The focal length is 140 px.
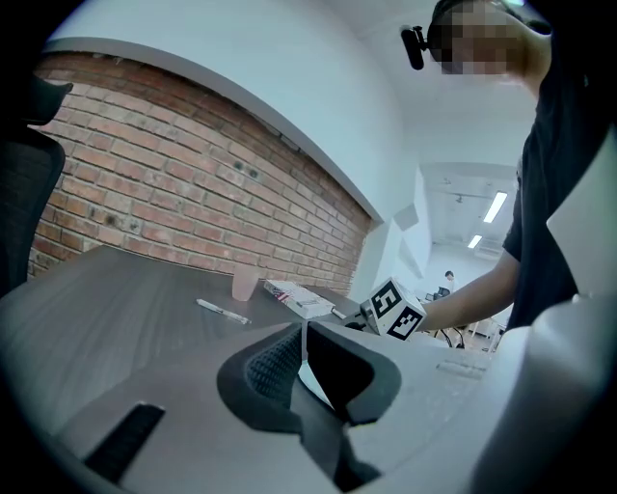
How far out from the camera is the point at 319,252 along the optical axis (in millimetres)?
927

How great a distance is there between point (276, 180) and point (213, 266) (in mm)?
475

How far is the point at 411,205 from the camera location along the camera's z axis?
1.066 metres

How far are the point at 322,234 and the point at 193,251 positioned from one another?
695 mm

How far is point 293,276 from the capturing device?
0.825 metres

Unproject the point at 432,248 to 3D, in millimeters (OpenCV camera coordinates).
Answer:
(3868, -33, 3744)

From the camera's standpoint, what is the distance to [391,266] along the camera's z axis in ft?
4.305

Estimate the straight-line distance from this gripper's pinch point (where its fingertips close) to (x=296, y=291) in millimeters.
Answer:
485

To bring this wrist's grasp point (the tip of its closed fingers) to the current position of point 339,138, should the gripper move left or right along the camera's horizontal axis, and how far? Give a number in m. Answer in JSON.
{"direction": "right", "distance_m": 0.163}

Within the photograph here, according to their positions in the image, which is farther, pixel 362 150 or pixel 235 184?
pixel 362 150

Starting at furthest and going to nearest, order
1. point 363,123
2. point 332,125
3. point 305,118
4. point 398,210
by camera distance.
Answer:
point 398,210
point 363,123
point 332,125
point 305,118

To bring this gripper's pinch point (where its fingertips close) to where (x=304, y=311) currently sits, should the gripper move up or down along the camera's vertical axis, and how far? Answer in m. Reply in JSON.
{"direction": "down", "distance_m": 0.142}

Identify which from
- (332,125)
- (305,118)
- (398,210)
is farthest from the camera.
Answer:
(398,210)

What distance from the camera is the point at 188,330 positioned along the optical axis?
0.661ft

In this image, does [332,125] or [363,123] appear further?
[363,123]

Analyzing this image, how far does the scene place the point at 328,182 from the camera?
0.863 meters

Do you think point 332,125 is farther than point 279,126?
Yes

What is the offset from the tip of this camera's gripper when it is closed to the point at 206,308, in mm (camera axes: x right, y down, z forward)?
(-248, 87, 186)

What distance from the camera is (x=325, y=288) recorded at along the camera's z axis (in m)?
0.995

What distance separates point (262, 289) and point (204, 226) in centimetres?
34.0

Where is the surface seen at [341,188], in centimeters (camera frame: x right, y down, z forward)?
(23.4, -41.8, 95.0)

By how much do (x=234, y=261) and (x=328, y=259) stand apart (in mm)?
606

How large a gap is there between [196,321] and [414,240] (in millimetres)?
2619

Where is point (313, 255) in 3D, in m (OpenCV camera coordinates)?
(0.038, 0.035, 0.896)

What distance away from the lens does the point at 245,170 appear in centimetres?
54.8

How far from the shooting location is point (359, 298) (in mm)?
1190

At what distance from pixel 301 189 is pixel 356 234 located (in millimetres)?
639
